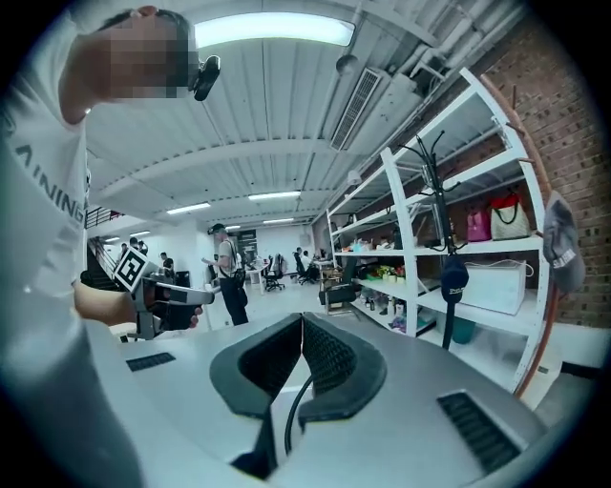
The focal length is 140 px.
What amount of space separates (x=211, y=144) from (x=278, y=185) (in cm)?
202.7

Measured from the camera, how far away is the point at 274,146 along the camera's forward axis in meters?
2.022

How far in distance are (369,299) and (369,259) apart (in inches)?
29.58

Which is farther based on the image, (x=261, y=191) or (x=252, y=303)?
(x=261, y=191)

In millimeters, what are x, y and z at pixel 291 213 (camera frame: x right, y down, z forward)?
(-361, -1045, 5353)

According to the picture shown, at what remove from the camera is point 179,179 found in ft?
7.915

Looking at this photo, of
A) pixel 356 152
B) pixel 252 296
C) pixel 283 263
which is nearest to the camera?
pixel 356 152

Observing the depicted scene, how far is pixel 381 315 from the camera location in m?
1.652

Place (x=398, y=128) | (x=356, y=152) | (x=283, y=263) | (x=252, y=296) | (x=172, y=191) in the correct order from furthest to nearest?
(x=283, y=263)
(x=252, y=296)
(x=172, y=191)
(x=356, y=152)
(x=398, y=128)

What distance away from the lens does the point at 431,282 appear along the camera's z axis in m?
1.309

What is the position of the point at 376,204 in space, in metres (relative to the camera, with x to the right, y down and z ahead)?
(1.349, -0.651, 2.371)

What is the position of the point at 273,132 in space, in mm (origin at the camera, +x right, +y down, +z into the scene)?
(-421, -1644, 1877)

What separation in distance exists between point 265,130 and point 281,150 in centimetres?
38.5

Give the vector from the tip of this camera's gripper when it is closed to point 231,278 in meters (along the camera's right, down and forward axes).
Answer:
(-0.966, 0.480, 1.762)

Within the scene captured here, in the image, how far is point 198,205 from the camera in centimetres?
300.6

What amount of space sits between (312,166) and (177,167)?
103.48 inches

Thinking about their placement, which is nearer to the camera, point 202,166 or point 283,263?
point 202,166

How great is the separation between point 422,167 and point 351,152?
3.777 feet

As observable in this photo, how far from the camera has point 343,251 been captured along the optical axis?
8.758 feet

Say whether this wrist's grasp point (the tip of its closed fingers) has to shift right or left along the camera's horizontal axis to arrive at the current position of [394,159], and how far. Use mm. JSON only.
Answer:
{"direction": "right", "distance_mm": 875}

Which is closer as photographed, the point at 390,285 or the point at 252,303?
the point at 390,285

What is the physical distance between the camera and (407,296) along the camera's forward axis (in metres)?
1.113

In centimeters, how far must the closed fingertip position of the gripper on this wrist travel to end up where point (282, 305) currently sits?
337.2

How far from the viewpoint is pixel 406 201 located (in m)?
1.065

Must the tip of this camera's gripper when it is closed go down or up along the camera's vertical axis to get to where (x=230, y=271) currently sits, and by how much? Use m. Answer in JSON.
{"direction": "down", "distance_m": 0.379}

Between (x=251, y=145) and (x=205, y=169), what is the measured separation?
1179mm

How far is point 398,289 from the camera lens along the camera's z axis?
1.355 metres
